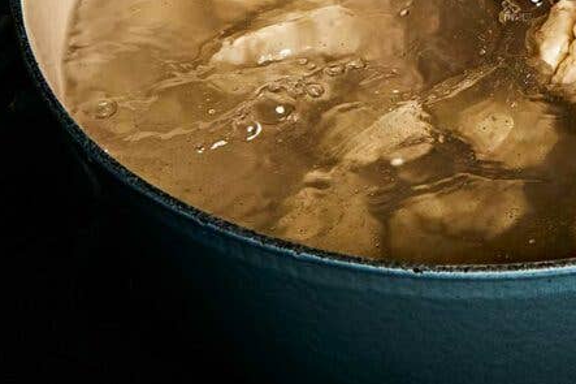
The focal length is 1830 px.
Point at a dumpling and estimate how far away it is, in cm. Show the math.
Pixel: (304, 37)
Edge pixels: (215, 52), (397, 33)
Apparent size = √((397 - 215)² + (52 - 33)²) = 183 px
Physical size ≈ 6.2 cm
Distance from the camera = focal length × physical size / apparent size = 1830 × 6.2 / 183 = 62.0 cm
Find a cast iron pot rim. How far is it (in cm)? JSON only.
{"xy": [561, 262], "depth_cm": 47.9}
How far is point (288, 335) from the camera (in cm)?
51.6
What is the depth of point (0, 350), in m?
0.59
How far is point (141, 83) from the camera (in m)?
0.61
